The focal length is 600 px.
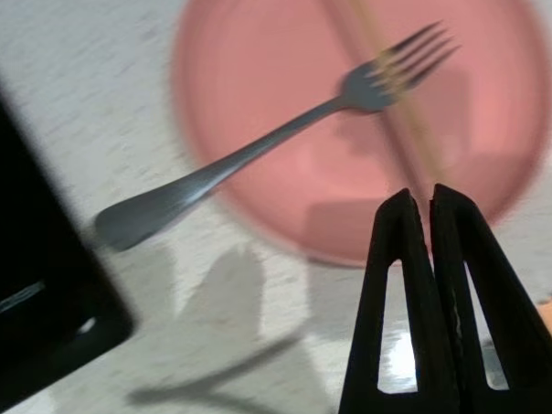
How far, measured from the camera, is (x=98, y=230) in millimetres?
303

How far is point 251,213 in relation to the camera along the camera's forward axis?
0.29 metres

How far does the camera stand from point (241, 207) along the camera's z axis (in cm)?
29.3

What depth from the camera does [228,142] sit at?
309 mm
